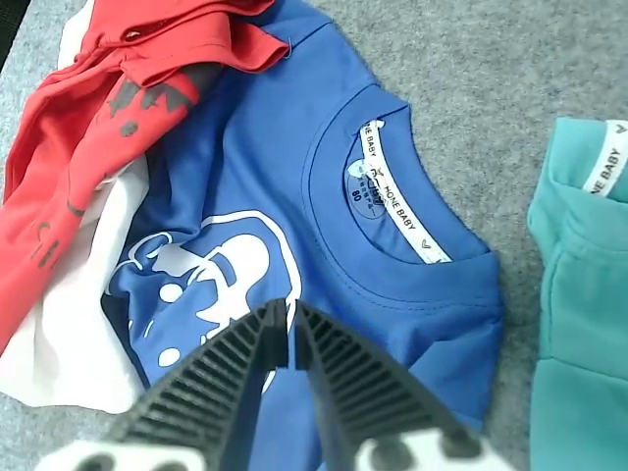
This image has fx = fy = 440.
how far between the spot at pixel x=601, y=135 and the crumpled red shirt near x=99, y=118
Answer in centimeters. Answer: Around 24.8 cm, point to point.
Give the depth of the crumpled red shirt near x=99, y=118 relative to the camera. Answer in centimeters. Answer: Close to 25.0 cm.
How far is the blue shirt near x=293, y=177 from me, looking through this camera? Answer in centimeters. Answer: 25.5 cm or so.
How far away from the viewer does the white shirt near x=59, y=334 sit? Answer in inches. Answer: 9.5 in.
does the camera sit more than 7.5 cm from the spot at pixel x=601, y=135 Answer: Yes
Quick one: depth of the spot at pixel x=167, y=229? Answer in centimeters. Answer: I'd say 25.5 cm.
